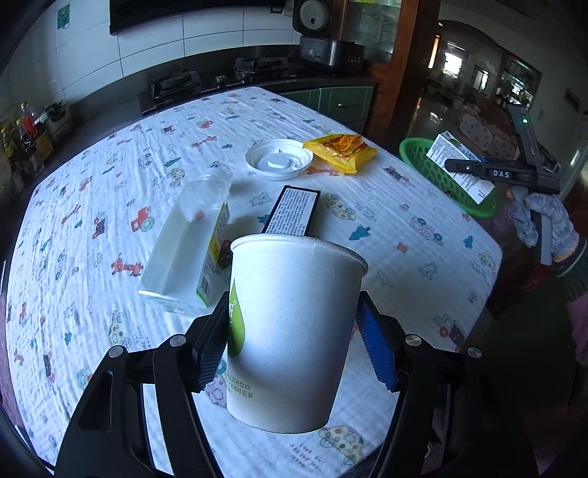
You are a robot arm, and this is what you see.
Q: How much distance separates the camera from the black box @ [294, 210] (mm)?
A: It's 238 mm away.
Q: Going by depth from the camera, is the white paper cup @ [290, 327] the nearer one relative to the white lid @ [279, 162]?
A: Yes
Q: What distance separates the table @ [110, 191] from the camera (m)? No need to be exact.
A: The depth is 0.27 m.
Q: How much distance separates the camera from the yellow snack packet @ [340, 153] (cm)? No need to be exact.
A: The yellow snack packet @ [340, 153] sits about 29 cm away.
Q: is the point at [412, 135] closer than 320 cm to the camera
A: Yes
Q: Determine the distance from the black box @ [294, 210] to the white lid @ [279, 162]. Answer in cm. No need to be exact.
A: approx 11 cm
